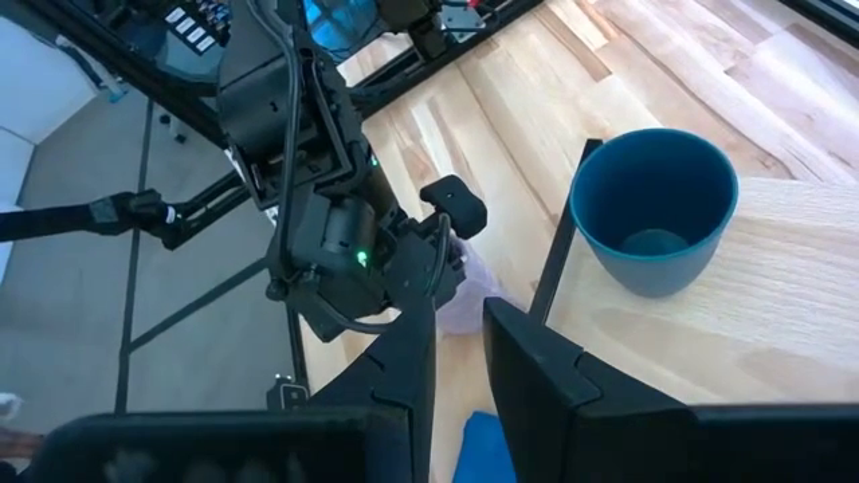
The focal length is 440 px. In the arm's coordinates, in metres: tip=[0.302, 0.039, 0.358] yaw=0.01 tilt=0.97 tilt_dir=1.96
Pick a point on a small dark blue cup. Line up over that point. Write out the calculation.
Small dark blue cup: pixel (654, 183)
Spot straight below the gripper: (631, 437)
Offset right in the picture ≈ 0.060 m
Offset up in the picture ≈ 0.127 m
Picture right, in the arm's axes = (cos(yaw), sin(yaw)) = (cos(0.01), sin(0.01)) = (1.000, 0.010)
Picture up, in the arm's axes = (-sin(yaw), cos(yaw)) = (-0.010, 1.000)
Move = offset right × picture right + offset up × picture up = 0.060 × (1.000, 0.010) + 0.127 × (-0.010, 1.000) = (0.059, 0.128) m
Target = tip + move = (0.302, 0.039) + (0.059, 0.128) = (0.361, 0.167) m
Distance to move = √(0.059² + 0.128²) = 0.141 m
Already lined up (within 0.02 m)? 0.141 ≥ 0.02, so no
